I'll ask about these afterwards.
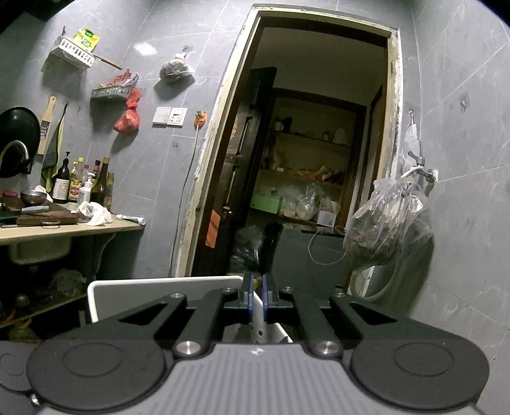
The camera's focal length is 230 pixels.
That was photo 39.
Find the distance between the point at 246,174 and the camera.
About 1.70 m.
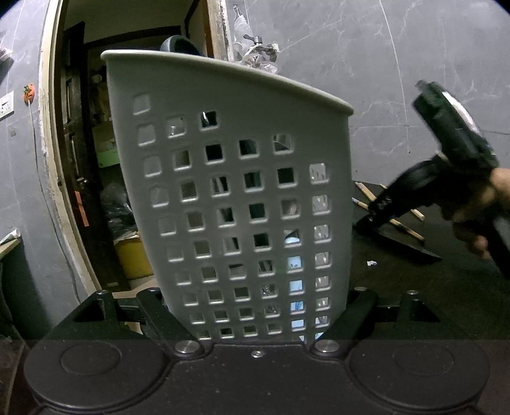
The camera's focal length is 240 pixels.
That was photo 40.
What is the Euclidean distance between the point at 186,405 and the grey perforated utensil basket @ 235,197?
About 0.06 m.
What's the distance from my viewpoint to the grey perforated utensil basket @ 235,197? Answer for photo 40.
About 0.07 m.
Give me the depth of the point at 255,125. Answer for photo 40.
About 0.07 m.
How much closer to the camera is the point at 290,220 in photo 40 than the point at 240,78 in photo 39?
0.89 m.
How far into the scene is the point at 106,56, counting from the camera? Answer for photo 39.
About 0.89 m.
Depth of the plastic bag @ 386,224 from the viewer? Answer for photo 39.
About 0.54 m.
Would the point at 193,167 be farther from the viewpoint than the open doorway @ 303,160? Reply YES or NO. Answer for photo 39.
NO.
